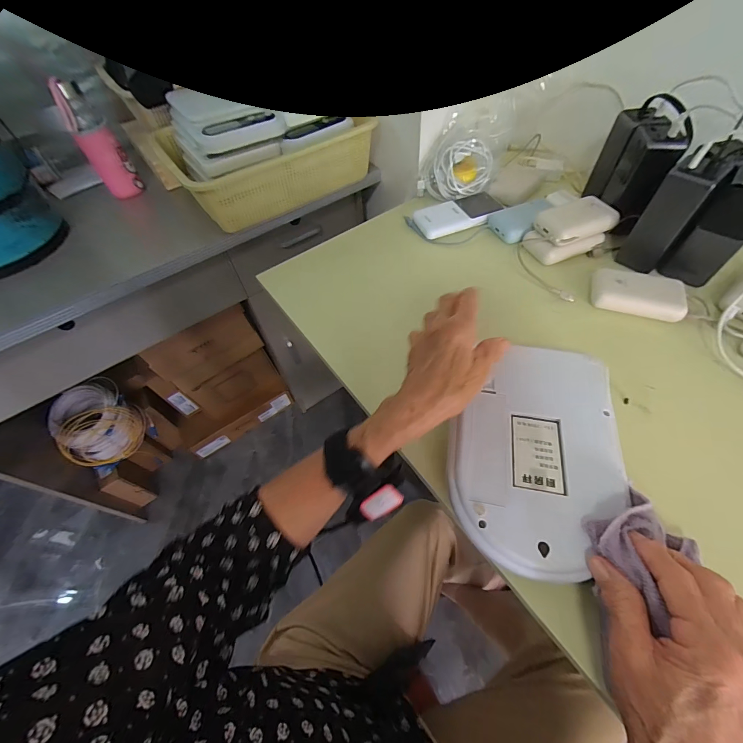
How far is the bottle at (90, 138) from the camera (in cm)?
61.9
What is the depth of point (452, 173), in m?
0.564
